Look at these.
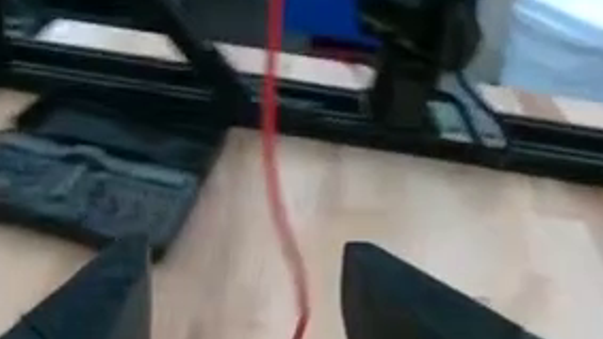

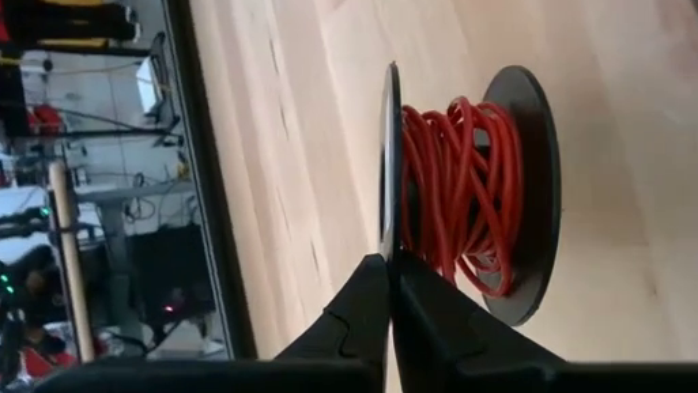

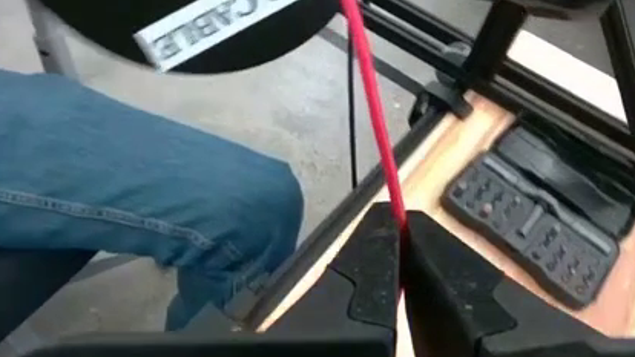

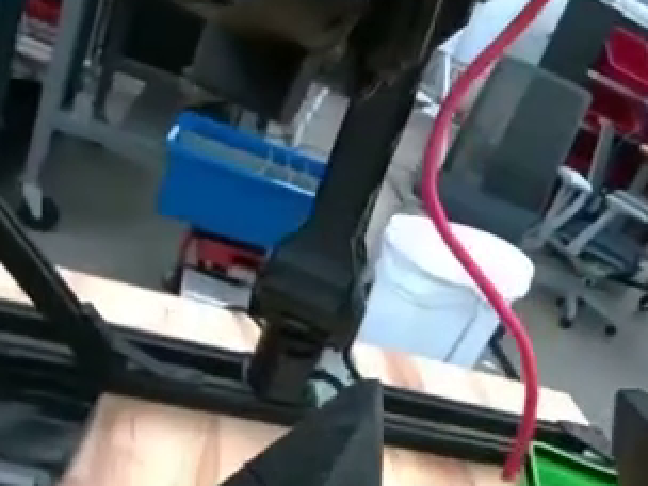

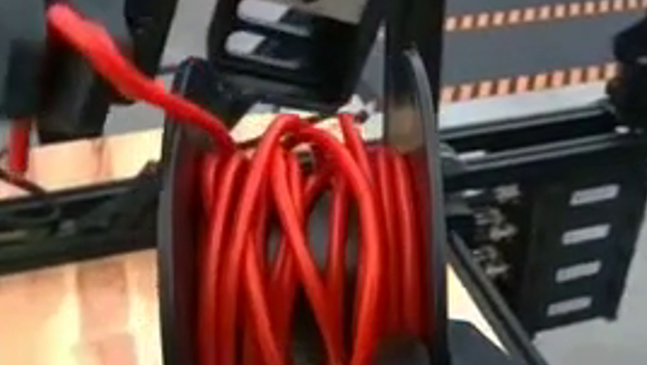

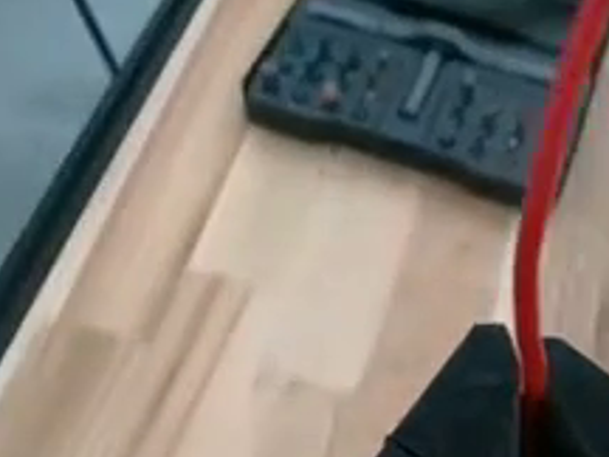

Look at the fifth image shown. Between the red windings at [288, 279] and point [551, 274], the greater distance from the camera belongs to point [551, 274].
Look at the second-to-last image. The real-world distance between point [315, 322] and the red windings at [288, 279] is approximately 7 mm.
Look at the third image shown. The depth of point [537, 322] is 60 mm.
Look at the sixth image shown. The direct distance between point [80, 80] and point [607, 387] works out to 1511 mm.
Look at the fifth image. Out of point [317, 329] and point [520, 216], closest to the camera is point [317, 329].
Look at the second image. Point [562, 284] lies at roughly 148 mm from the camera.
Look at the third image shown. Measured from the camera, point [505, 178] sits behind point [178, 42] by 381 mm.
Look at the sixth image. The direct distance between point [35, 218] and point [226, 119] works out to 97 mm.
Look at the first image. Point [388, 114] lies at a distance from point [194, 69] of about 164 mm.
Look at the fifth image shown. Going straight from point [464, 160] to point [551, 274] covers 153 mm.
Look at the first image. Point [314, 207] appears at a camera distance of 499 mm.
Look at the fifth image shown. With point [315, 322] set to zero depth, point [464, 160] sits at 556 mm.
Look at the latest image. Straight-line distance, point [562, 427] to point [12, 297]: 341 mm.
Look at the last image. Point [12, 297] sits 391 mm from the camera.
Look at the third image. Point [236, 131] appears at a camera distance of 1478 mm.
